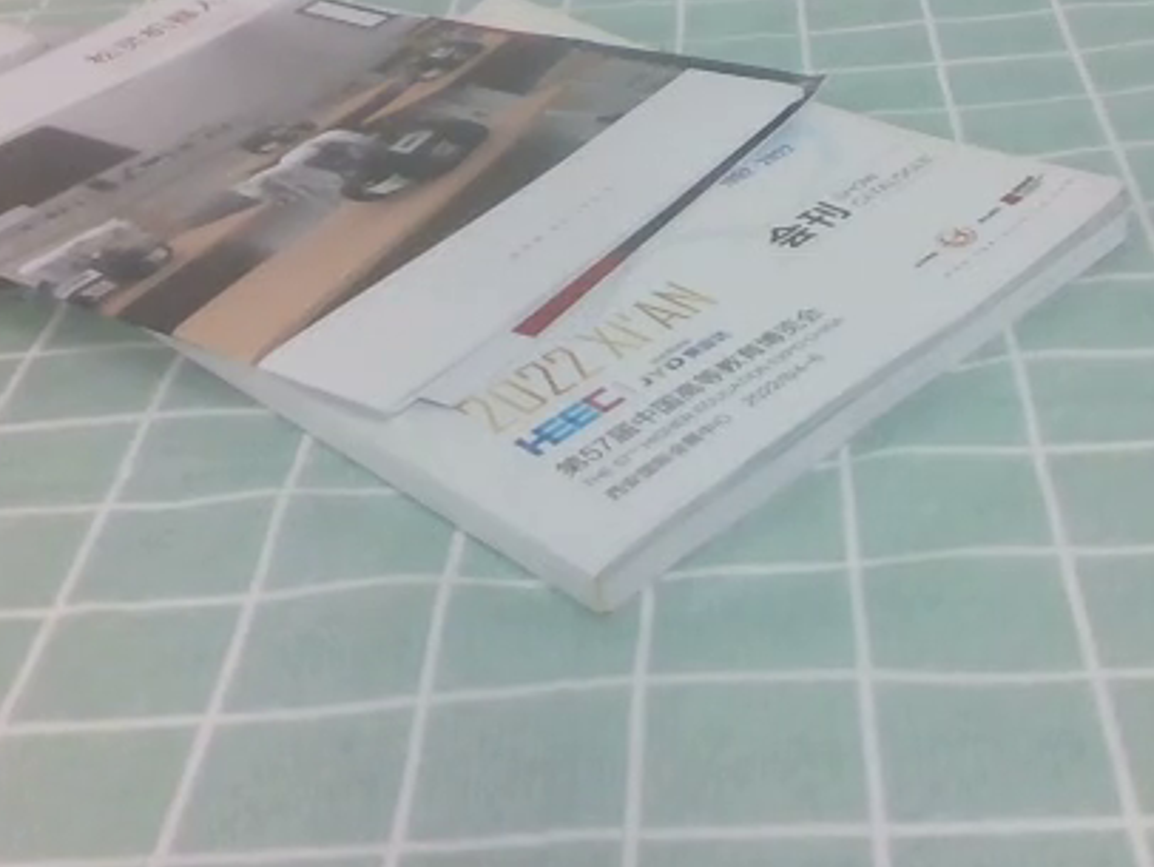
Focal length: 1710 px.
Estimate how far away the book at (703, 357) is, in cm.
50.1
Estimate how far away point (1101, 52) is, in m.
0.643
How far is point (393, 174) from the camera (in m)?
0.568
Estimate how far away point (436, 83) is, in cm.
63.1
